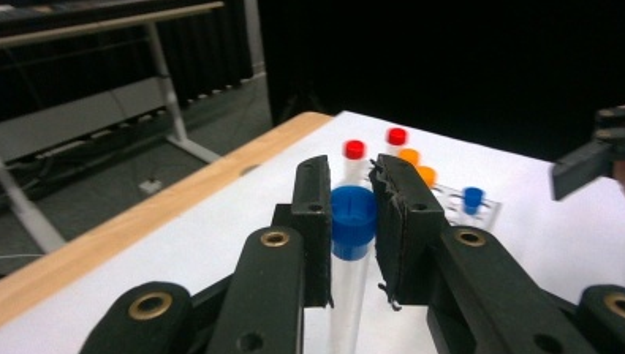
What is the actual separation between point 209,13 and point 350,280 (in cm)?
254.2

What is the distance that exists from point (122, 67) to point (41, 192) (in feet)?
2.471

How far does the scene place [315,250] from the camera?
0.077 metres

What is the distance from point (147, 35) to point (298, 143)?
1.356 metres

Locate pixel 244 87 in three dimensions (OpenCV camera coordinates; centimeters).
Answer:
(-53.3, -70.4, 270.9)

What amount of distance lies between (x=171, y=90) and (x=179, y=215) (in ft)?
4.820

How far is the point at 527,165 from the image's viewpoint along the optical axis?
512mm

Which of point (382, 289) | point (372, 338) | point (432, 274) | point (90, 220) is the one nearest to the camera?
point (432, 274)

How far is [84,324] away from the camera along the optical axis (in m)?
0.327

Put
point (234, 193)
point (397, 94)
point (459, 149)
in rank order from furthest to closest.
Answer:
point (397, 94), point (459, 149), point (234, 193)

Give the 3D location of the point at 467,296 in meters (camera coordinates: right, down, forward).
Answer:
(0.026, 0.020, 0.057)

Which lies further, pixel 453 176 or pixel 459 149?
pixel 459 149

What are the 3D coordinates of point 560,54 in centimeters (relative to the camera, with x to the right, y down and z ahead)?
(54.5, -26.9, 73.4)

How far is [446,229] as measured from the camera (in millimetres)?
73

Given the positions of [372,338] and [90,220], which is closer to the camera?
[372,338]

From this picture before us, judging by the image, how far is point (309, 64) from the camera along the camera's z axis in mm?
1367

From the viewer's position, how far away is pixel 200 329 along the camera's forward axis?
0.207ft

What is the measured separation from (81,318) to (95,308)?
0.043ft

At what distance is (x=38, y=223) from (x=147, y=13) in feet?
3.114

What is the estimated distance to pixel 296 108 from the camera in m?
1.605

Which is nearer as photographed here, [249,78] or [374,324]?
[374,324]

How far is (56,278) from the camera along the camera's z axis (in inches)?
15.75

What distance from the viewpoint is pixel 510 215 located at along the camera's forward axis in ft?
1.386
